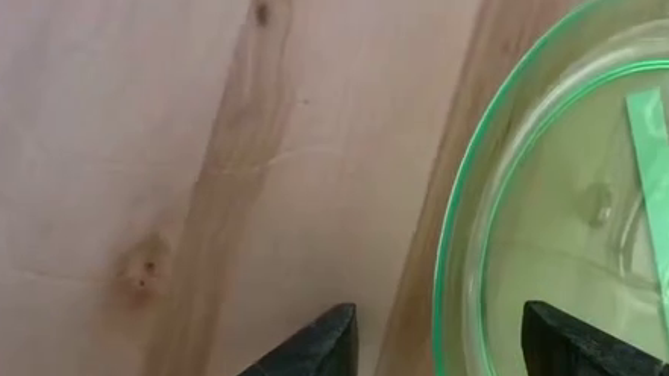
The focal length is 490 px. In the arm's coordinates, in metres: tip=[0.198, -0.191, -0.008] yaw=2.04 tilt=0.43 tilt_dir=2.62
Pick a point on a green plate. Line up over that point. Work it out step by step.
Green plate: at (633, 222)
Where the gripper would land: (421, 315)
Offset right in the picture ~ 0.061 m
Offset up in the picture ~ 0.022 m
Picture right, in the arm's axes = (cos(yaw), sin(yaw)) = (cos(2.04), sin(2.04)) = (-0.452, 0.892)
Picture up, in the arm's axes = (-sin(yaw), cos(yaw)) = (-0.892, -0.452)
Move = offset right * picture right + offset up * picture up = 0.061 * (-0.452, 0.892) + 0.022 * (-0.892, -0.452) = (-0.047, 0.044) m
Goal = tip + move = (0.198, -0.191) + (-0.047, 0.044) = (0.151, -0.147) m
Distance to move = sqrt((-0.047)**2 + 0.044**2) = 0.064 m
Lined up before moving (within 0.02 m)? 0.064 >= 0.02, so no
